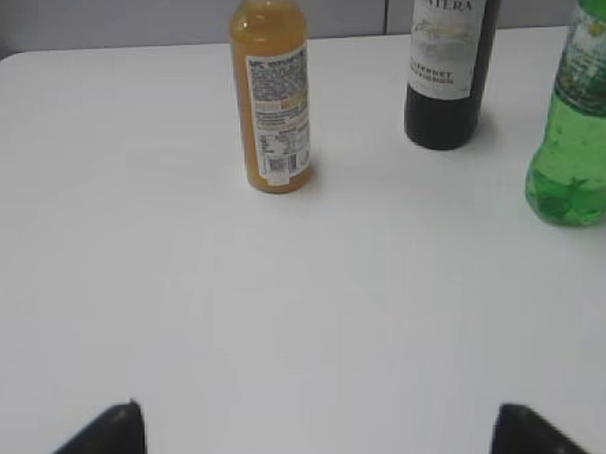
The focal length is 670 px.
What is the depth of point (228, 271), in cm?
47.7
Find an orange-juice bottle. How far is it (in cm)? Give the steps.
Location: (268, 26)
Edge pixels: (236, 81), (306, 79)
Size in the image = √((306 − 236)² + (81 − 79)²) = 70 px
Actual size ≈ 4.9 cm
Distance = focal length × actual size ÷ size in the image = 670 × 4.9 ÷ 70 = 46.9 cm
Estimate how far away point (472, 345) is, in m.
0.432
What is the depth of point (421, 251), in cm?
49.1
